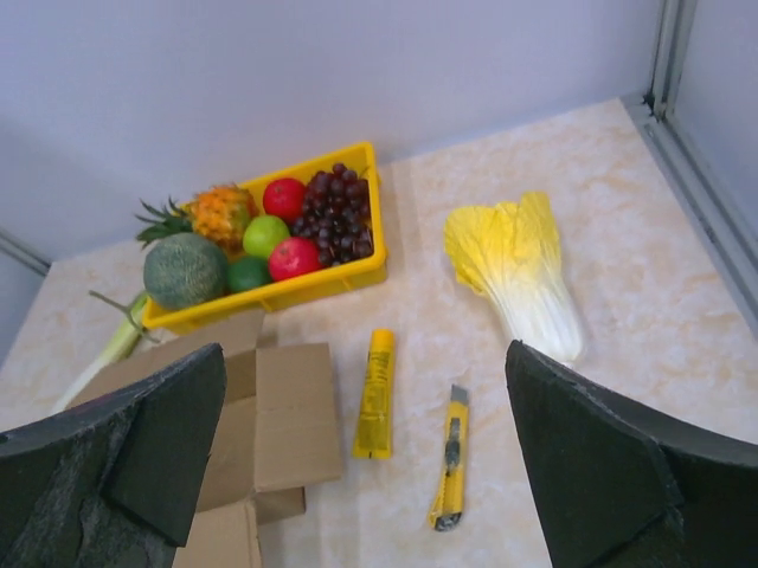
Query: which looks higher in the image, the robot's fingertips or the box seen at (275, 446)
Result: The robot's fingertips.
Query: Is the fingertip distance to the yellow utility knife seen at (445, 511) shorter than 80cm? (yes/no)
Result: Yes.
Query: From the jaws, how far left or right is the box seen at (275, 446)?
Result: 9.6cm to the left.
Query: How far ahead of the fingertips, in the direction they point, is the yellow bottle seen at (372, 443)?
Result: 11.3cm.
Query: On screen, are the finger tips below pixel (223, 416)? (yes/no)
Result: No.
